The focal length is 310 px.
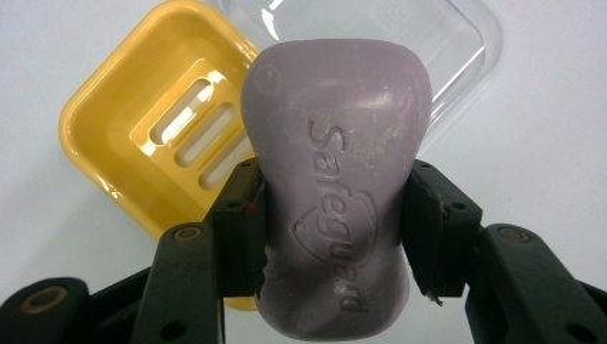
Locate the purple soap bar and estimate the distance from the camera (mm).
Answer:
[337,194], 80 mm

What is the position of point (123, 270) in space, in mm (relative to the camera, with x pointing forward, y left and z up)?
(175, 102, -55)

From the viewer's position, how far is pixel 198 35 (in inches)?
5.83

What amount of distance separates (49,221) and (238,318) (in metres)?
0.120

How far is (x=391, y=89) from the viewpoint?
0.243ft

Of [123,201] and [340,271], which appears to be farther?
[123,201]

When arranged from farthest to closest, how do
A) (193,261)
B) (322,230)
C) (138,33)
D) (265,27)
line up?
(265,27)
(138,33)
(322,230)
(193,261)

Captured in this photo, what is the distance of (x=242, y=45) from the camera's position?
13.6cm

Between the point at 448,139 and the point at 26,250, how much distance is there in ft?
0.805

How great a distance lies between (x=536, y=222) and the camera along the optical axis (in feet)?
0.577

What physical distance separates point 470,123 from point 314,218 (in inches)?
5.23

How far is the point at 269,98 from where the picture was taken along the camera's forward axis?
76 millimetres

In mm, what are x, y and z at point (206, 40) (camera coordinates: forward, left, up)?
(150, 47, 64)

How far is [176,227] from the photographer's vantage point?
2.89 inches

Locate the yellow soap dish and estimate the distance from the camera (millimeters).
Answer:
(129, 135), 159 millimeters

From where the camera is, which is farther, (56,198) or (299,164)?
(56,198)

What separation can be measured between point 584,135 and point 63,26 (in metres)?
0.294

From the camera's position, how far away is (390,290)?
0.089 meters

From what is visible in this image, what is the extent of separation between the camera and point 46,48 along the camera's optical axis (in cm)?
16.8
